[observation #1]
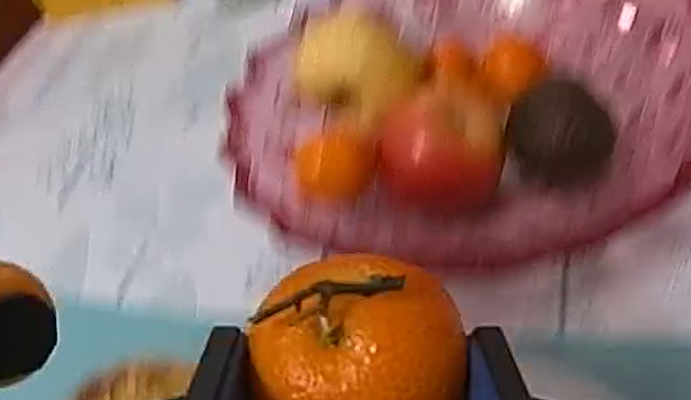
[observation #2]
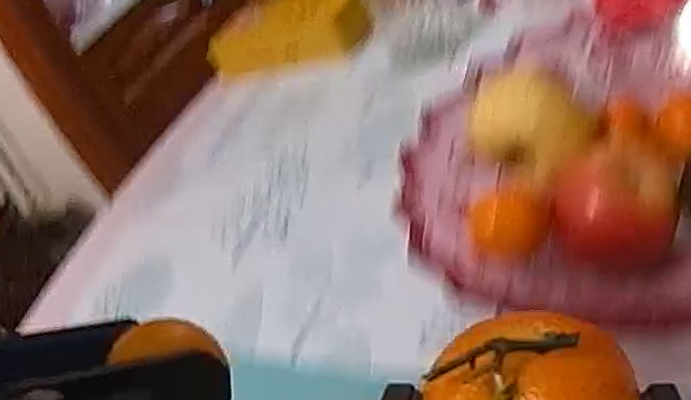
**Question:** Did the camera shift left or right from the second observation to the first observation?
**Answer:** right

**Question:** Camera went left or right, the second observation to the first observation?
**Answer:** right

